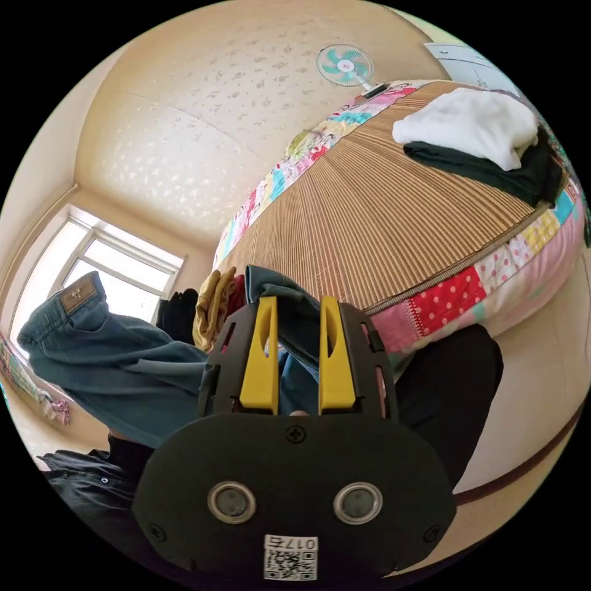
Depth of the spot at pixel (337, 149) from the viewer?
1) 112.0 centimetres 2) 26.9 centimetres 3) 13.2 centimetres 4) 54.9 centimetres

4)

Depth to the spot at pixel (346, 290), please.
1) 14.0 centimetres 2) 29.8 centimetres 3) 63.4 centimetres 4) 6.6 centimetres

2)

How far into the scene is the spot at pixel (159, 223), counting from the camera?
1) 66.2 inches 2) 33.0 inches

1)

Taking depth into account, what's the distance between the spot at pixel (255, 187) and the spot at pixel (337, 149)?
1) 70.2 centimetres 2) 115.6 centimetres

2)

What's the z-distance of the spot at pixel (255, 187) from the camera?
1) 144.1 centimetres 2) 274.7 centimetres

1)

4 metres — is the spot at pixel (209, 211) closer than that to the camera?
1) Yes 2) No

1)

